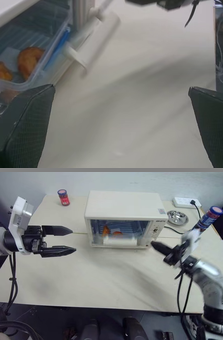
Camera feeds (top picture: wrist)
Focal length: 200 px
How far away does the food container at (22, 70) sit from the point where this was shot in inches? -> Around 12.4 in.
The point at (16, 167) — depth in inches? -> It's roughly 2.4 in from the lens.
camera to the point at (19, 106) distance pls
In inches, please. -> Close to 2.8 in.
Is the point at (25, 122) farther from the camera than the point at (134, 93), or is it the other way around? -> It would be the point at (134, 93).
At what distance from the camera does the point at (9, 64) appear in inches? -> It's about 13.0 in away.
The food container at (22, 70) to the point at (211, 63), how far in inches? -> That's roughly 15.0 in.
Work out how far the point at (169, 118) is from the camera's viewpoint. In inches, please. -> It's roughly 13.1 in from the lens.
Please tell me the depth of the point at (211, 63) as seen from the camera. In inches, please. -> Maybe 17.1 in.
